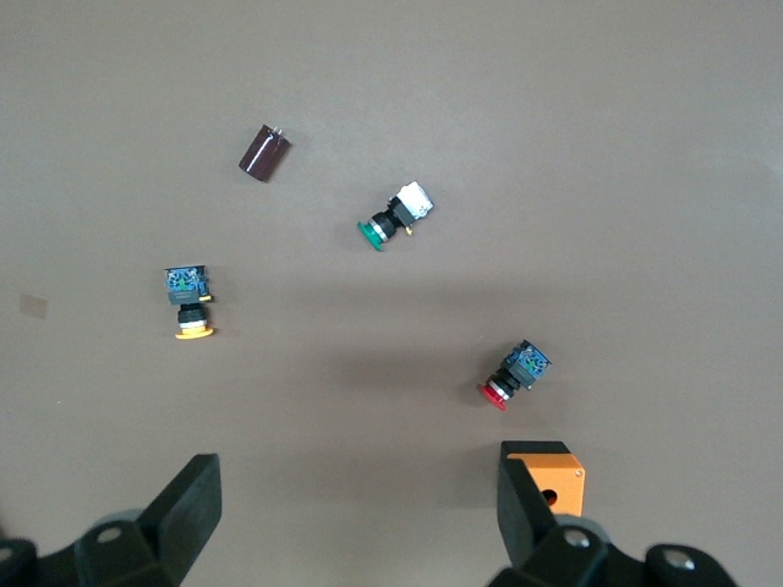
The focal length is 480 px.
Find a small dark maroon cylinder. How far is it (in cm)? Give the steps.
Location: (267, 149)
Endpoints: (251, 175), (278, 132)
Size in the image = sqrt((278 - 251)^2 + (175 - 132)^2) = 51 px
Physical size: about 5.2 cm
Depth = focal length * physical size / size in the image = 480 * 5.2 / 51 = 48.9 cm
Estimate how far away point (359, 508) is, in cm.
58.3
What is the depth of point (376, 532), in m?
0.589
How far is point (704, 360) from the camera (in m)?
0.552
